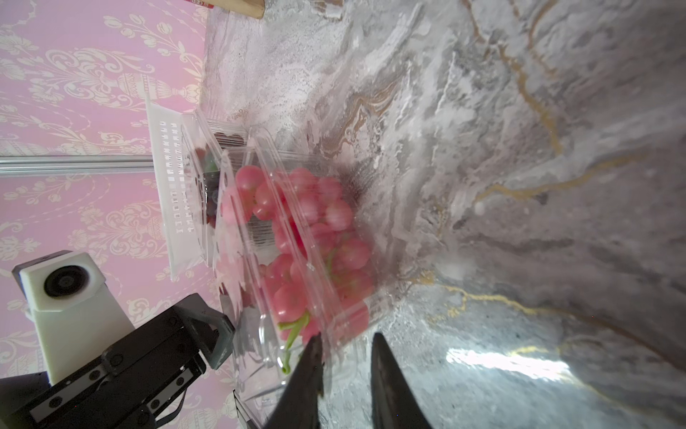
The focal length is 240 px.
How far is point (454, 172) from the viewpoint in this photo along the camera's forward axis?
108 millimetres

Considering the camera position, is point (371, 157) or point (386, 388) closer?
point (386, 388)

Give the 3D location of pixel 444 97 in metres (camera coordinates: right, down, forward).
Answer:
(0.045, -0.047, 0.108)

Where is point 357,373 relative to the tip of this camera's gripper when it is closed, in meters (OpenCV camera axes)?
(0.011, 0.069, 0.094)

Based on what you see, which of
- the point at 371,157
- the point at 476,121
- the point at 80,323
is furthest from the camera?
the point at 80,323

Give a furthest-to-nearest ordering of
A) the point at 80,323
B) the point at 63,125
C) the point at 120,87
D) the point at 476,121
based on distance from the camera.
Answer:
the point at 63,125, the point at 120,87, the point at 80,323, the point at 476,121

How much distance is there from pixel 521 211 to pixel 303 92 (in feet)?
0.58

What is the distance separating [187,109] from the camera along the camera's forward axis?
66.3 centimetres

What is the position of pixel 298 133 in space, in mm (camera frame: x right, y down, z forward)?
(-40, -65, 218)

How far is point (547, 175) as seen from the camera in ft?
0.27

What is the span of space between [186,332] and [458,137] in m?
0.27

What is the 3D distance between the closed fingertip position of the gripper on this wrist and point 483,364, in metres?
0.07

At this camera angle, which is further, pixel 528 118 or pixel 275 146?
pixel 275 146

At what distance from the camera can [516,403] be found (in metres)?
0.10

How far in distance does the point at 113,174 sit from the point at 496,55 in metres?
1.02

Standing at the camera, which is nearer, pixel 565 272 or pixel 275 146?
pixel 565 272

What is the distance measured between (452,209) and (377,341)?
6.3 cm

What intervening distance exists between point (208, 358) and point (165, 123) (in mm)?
322

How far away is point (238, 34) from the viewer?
1.028 feet

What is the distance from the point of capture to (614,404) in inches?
2.99

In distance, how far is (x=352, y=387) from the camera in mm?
197

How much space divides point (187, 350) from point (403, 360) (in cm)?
19.9

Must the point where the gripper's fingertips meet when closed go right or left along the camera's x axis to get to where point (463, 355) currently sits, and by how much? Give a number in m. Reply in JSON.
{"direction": "right", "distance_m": 0.057}

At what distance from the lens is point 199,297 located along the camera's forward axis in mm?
219

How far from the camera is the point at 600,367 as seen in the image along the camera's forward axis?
0.08 meters

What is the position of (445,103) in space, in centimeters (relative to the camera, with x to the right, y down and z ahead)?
(4.6, -4.4, 10.7)

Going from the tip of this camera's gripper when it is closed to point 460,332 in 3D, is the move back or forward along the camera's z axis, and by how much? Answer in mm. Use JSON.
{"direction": "forward", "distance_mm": 20}
